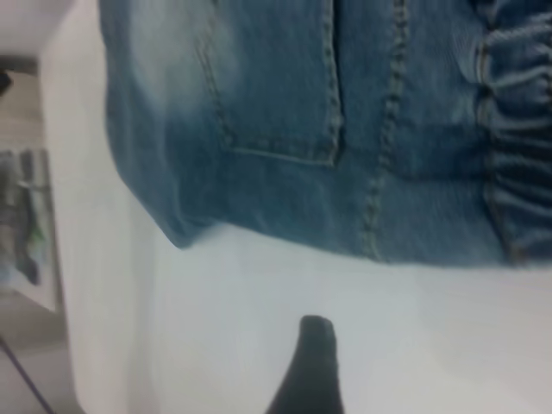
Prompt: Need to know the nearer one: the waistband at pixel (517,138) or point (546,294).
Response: the waistband at pixel (517,138)

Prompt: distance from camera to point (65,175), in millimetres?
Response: 826 millimeters

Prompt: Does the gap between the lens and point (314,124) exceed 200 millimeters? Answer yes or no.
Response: yes

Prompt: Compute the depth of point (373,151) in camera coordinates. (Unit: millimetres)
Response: 223 millimeters

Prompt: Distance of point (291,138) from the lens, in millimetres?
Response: 279 millimeters

